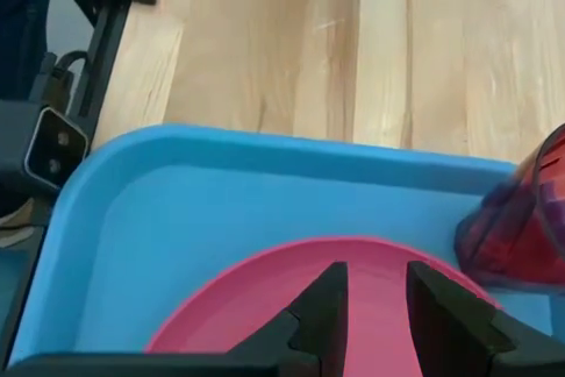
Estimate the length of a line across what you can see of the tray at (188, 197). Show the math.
Physical size ≈ 26.4 cm
Edge pixels: (36, 268), (449, 156)
Apparent size = √((449 - 36)² + (268 - 156)²) = 428 px
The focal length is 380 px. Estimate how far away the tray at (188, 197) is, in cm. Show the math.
Depth = focal length × physical size / apparent size = 380 × 26.4 / 428 = 23.4 cm
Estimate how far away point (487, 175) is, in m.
0.271
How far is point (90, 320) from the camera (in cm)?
22.1
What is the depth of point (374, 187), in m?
0.273
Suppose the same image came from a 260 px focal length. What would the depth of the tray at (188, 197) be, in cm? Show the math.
Depth = focal length × physical size / apparent size = 260 × 26.4 / 428 = 16.0 cm
